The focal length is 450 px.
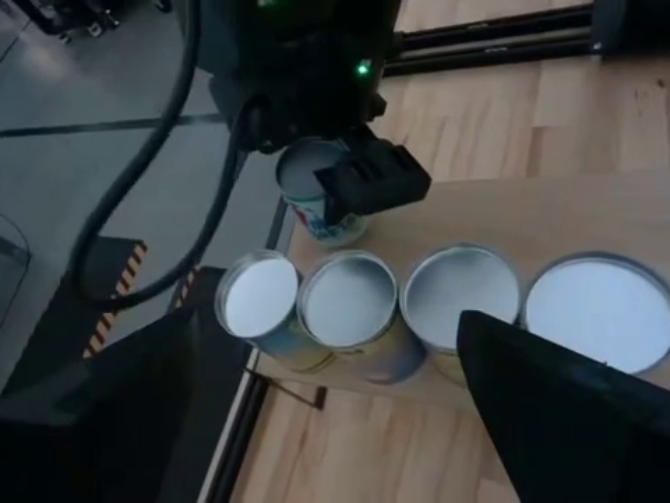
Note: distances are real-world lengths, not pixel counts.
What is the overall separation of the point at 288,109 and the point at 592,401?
0.767 feet

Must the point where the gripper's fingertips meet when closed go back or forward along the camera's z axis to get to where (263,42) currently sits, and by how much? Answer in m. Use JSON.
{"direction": "forward", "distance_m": 0.123}

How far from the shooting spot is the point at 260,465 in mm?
511

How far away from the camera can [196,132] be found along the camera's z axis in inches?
94.97

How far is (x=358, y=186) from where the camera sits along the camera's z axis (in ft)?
0.873

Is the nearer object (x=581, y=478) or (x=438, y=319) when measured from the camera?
(x=581, y=478)

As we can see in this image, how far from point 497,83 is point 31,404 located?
0.703 metres

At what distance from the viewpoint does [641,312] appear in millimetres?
233

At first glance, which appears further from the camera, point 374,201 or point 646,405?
point 374,201

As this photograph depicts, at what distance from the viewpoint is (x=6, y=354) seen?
2.046 m

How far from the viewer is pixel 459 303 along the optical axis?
264mm

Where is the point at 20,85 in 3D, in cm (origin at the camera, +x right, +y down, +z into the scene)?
(-275.4, -145.1, 371.9)

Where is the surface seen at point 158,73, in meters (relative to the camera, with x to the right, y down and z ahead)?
(-1.164, -1.173, 2.888)

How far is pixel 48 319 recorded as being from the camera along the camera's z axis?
1.898 meters

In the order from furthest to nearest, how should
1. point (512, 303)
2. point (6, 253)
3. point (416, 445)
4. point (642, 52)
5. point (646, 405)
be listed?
point (6, 253) → point (642, 52) → point (416, 445) → point (512, 303) → point (646, 405)

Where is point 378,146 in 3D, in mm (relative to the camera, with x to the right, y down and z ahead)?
(26, -64, 279)

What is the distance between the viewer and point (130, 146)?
2.572 m

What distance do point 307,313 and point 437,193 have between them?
192 mm

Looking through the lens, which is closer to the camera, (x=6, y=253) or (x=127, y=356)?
(x=127, y=356)

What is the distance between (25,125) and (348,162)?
3.967 meters

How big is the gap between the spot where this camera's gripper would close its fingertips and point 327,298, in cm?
18.9

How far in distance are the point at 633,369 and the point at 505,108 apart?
484 millimetres

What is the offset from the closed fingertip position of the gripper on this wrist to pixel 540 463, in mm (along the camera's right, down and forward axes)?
(35, 17, -28)

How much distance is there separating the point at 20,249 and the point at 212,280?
1.549 metres

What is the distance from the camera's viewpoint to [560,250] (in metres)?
0.357

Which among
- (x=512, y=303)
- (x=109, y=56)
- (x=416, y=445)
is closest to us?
(x=512, y=303)

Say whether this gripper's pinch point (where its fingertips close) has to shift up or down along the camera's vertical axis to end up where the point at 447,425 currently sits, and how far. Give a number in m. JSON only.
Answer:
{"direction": "down", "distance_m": 0.156}
